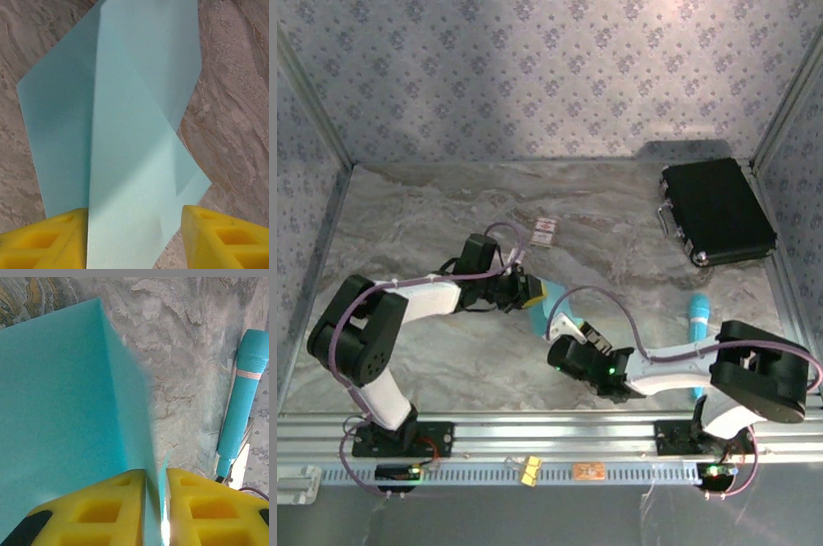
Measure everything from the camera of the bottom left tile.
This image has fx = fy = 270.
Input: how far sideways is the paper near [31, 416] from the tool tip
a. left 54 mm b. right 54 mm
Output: a
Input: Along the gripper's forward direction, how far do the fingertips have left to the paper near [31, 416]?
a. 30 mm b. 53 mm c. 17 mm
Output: a
